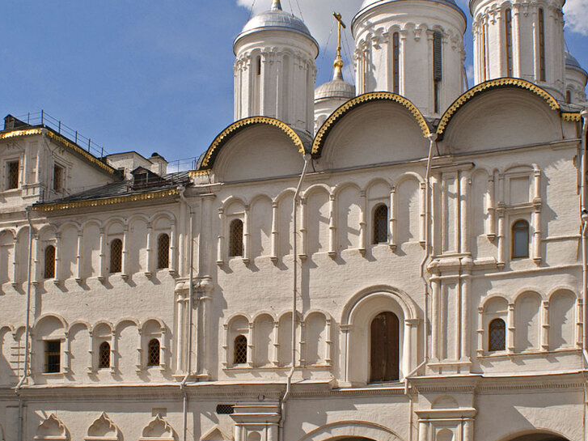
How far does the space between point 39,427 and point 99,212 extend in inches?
277

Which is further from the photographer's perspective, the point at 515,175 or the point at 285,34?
the point at 285,34

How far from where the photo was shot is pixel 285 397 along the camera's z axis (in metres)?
28.8

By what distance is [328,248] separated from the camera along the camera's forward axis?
29.4 meters

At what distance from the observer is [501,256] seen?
27.3m

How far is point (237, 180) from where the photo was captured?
31.1 m

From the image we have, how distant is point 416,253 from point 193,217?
23.6ft

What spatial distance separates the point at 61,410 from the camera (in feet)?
106

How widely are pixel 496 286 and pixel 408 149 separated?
4653 mm

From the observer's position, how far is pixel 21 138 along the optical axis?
114 feet

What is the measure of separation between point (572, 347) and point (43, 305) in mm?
16825

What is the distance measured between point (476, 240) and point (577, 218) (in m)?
2.71

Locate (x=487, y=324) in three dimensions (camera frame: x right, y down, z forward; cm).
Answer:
(509, 273, 2724)

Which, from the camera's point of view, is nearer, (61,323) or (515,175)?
(515,175)

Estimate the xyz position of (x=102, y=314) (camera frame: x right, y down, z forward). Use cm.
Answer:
(-602, 295, 3235)

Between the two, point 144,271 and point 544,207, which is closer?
point 544,207

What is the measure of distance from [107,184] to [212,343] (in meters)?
9.53

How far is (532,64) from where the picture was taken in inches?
1156

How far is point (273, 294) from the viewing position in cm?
2993

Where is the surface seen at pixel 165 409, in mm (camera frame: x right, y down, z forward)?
(-3821, 5622, 30598)

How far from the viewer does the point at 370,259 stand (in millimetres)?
28881
